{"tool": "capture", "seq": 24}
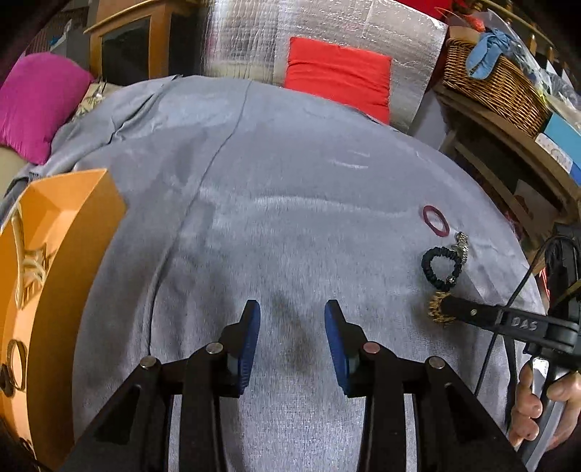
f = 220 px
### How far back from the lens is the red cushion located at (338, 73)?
59.8 cm

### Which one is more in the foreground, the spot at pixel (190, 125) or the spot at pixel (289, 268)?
the spot at pixel (289, 268)

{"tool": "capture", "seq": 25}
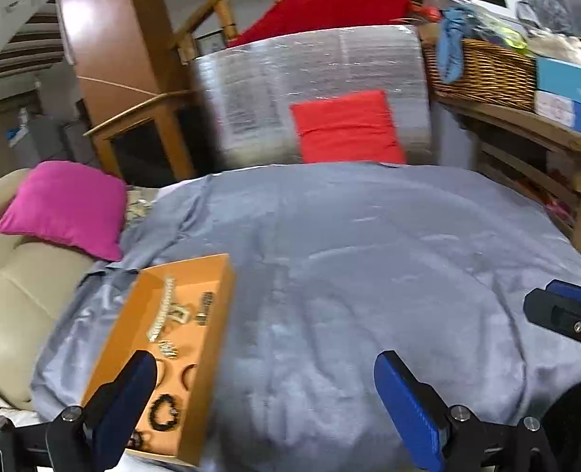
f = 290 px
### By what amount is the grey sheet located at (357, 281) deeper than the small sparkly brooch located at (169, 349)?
9.2 cm

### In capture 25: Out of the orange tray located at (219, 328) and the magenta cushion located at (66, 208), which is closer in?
the orange tray

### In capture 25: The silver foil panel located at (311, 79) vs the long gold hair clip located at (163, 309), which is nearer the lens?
the long gold hair clip

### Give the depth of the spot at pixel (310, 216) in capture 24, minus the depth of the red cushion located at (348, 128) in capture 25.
-82.6 cm

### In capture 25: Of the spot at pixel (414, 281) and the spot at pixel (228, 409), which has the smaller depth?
the spot at pixel (228, 409)

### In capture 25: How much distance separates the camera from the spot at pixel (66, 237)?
59.6 cm

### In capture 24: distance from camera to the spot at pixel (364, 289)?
19.5 cm

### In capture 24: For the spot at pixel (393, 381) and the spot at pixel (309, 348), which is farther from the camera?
the spot at pixel (309, 348)

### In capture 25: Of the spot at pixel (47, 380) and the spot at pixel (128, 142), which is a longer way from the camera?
the spot at pixel (128, 142)

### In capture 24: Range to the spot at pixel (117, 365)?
11.3 cm

